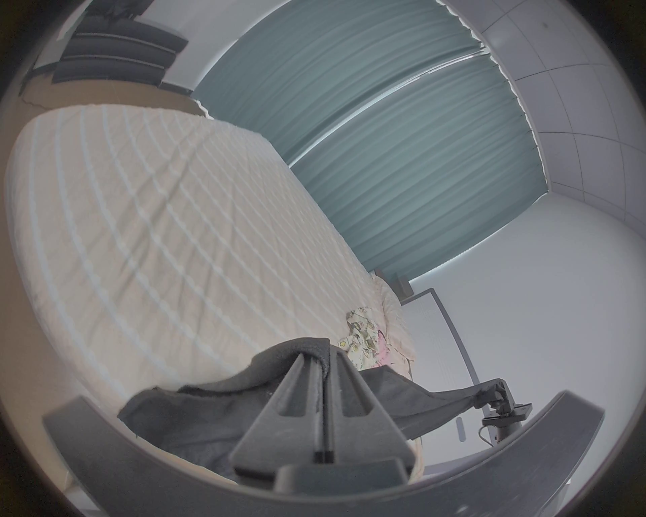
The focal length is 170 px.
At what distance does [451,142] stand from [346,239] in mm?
1437

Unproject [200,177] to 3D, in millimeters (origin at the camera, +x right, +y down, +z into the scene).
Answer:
(-382, -253, 449)

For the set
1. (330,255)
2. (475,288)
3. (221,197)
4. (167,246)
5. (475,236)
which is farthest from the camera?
(475,236)

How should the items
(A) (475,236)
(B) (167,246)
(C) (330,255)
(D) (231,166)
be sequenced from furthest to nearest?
(A) (475,236) → (C) (330,255) → (D) (231,166) → (B) (167,246)

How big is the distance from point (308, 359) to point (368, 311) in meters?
0.787

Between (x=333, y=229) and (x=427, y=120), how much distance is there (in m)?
1.334

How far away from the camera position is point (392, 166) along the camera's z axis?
56.08 inches

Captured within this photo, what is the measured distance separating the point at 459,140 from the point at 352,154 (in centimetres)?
105.9

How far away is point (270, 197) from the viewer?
767mm

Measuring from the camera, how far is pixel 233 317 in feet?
1.141

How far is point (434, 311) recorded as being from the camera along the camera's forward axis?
134.4cm

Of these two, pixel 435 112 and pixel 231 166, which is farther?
pixel 435 112

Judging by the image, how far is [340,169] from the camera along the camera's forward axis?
4.980ft

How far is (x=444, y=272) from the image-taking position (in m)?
1.631

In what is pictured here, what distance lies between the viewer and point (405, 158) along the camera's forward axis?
4.484 ft

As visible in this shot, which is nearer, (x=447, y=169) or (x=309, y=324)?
(x=309, y=324)

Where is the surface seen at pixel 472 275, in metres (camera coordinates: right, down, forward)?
(1.431, 0.168, 1.342)

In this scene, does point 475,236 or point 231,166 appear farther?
point 475,236

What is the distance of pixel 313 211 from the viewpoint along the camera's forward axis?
46.09 inches

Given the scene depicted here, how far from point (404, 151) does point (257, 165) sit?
1.291 metres

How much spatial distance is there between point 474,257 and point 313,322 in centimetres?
186.9

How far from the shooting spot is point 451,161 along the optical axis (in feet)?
4.200

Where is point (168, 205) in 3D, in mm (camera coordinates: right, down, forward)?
(-364, -125, 320)
